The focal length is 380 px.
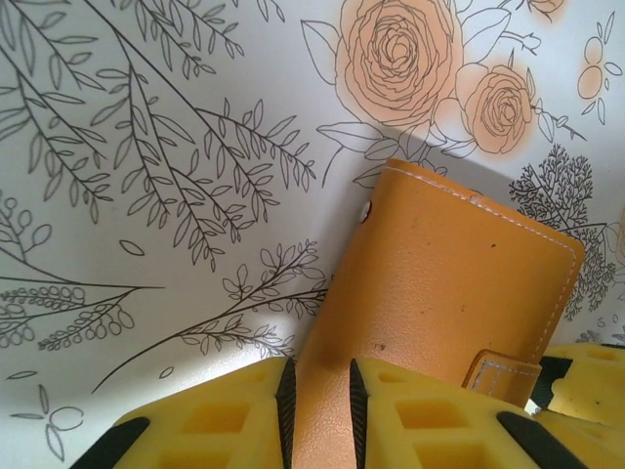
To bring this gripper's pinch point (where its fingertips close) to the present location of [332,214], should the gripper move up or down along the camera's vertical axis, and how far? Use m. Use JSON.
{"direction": "up", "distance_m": 0.040}

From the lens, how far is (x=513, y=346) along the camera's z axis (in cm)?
11.5

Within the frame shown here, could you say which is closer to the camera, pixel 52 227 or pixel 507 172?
pixel 52 227

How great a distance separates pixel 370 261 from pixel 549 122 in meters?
0.09

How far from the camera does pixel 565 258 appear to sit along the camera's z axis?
11.5 centimetres

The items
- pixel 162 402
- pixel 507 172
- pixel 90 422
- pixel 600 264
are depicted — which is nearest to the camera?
pixel 162 402

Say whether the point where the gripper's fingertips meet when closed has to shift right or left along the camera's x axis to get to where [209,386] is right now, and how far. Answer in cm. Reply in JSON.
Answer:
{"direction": "left", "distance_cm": 2.3}

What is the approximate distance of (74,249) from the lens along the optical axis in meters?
0.08

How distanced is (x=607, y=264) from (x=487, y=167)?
0.09m

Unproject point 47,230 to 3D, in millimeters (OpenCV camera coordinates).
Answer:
(-56, -1, 79)

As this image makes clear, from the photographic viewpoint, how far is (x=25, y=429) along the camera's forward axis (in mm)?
86

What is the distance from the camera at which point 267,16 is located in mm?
86

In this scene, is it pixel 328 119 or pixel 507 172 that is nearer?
pixel 328 119

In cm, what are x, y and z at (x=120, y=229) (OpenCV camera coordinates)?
(-4.4, -0.1, 8.4)

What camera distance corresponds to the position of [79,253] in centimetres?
8.2

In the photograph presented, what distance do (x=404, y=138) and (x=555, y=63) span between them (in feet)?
0.21

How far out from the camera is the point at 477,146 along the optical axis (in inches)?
4.70

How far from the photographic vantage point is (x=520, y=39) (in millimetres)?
117

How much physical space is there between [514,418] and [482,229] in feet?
0.18

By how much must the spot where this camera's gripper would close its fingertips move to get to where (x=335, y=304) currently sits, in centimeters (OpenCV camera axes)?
(0.3, -1.6, 0.7)

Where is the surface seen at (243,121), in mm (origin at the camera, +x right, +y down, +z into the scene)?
(-17, -27, 90)

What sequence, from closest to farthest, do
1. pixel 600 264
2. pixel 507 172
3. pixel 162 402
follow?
1. pixel 162 402
2. pixel 507 172
3. pixel 600 264

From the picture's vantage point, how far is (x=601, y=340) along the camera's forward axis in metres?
0.18

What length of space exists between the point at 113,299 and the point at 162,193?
2.7 centimetres

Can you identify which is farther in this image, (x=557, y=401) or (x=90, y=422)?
(x=557, y=401)

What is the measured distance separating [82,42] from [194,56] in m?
0.02

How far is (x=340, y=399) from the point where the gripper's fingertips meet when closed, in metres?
0.01
